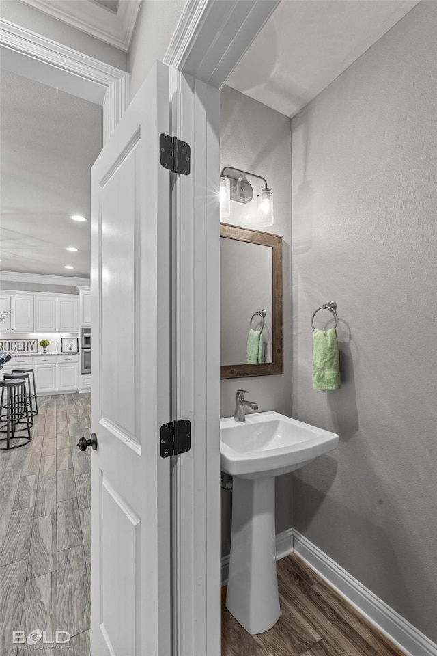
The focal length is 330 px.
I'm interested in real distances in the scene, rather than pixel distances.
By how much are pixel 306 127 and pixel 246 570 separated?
2.31 m

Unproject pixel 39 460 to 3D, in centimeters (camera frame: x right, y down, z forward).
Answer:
(-195, 144, 365)

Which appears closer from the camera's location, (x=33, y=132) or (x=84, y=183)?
(x=33, y=132)

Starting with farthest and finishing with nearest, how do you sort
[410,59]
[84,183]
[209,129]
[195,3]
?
[84,183] → [410,59] → [209,129] → [195,3]

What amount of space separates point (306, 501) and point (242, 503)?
59 centimetres

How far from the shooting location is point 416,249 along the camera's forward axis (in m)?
1.39

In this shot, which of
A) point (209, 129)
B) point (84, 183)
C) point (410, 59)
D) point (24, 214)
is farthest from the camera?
point (24, 214)

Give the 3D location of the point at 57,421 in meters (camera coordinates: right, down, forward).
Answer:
(-2.56, 1.48, 5.32)

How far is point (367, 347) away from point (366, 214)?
636 mm

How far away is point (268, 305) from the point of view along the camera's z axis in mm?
1917

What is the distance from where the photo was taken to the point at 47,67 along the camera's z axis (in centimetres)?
132

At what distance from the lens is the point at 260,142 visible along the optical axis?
190 cm

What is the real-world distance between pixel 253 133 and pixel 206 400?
5.27 ft

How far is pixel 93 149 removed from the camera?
257cm

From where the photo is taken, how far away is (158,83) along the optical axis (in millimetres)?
881

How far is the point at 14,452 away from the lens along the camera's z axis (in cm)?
392

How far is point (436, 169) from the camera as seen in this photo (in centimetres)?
131

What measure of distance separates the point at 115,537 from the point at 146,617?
11.2 inches

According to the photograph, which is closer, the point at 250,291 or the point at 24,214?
the point at 250,291

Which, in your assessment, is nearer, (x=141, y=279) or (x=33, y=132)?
(x=141, y=279)

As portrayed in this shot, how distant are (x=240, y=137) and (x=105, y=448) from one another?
1.68 m

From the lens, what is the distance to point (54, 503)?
107 inches

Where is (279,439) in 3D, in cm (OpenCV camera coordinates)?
(32, 58, 175)
